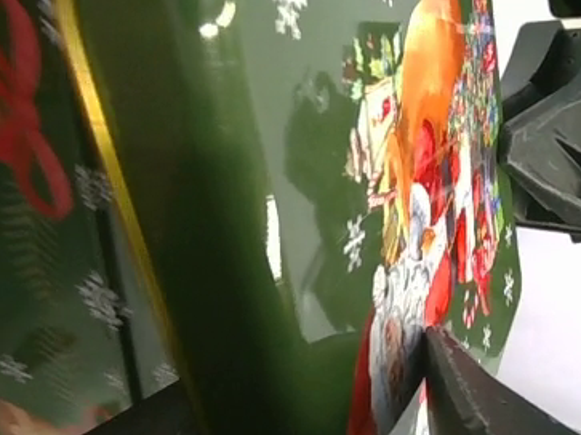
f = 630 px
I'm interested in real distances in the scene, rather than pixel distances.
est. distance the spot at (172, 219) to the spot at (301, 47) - 30mm.
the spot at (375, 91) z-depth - 111mm.
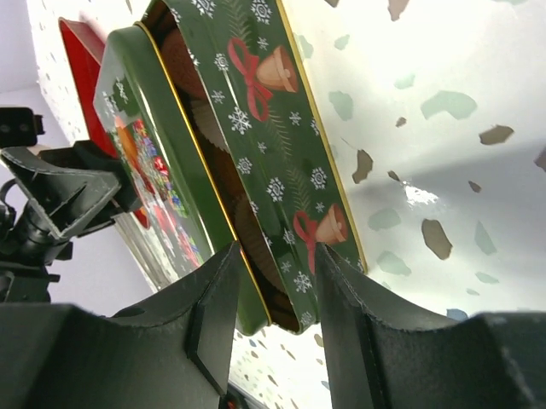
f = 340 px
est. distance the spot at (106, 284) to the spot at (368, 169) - 851mm.
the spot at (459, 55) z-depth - 111mm.
